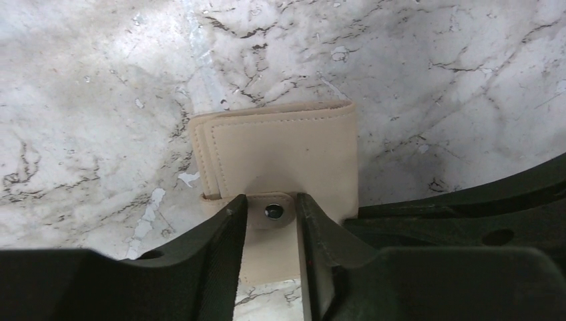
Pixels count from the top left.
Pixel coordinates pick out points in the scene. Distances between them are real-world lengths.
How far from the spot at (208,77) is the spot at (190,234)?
Approx. 7.8 cm.
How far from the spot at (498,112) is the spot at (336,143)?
Approx. 10.2 cm.
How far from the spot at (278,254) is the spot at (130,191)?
Approx. 8.8 cm.
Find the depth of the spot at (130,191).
Approx. 15.4 cm.
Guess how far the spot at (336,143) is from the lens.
Approx. 13.5 cm.
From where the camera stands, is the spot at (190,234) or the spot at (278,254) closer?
The spot at (190,234).
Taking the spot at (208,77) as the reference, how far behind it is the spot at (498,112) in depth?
Approx. 2.5 cm.
